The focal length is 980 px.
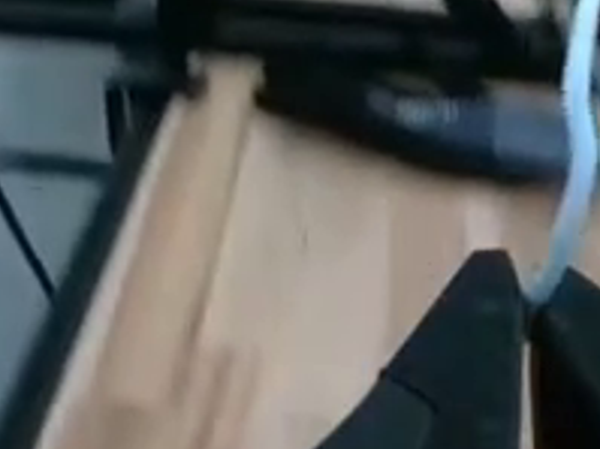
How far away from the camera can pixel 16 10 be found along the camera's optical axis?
2.240 ft

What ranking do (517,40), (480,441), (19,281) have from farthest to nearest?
(19,281) → (517,40) → (480,441)

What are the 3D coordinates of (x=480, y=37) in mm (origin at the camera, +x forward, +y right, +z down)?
(663, 126, -130)

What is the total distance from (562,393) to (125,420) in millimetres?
368

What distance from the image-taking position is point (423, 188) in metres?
0.568

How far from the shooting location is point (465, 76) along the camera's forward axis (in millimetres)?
651

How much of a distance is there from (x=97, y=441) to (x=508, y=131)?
11.55 inches

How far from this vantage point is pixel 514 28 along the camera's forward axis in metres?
0.654

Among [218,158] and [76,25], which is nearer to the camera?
[218,158]

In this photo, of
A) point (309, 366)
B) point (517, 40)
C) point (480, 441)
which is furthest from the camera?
point (517, 40)

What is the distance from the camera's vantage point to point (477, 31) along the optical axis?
657 millimetres

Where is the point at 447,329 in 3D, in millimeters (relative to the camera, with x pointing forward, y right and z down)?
(85, 13, 9)

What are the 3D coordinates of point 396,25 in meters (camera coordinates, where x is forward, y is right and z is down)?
(0.690, 0.070, -0.143)

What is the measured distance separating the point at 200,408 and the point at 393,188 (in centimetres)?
18.8

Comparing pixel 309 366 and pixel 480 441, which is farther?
pixel 309 366

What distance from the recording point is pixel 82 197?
176.9cm

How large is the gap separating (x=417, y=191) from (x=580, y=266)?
10.4 centimetres

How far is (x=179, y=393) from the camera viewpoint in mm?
445

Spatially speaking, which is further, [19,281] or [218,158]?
[19,281]

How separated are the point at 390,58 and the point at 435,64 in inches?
1.23

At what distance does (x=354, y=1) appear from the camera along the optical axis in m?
0.713

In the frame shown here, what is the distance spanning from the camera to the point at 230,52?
2.208 ft
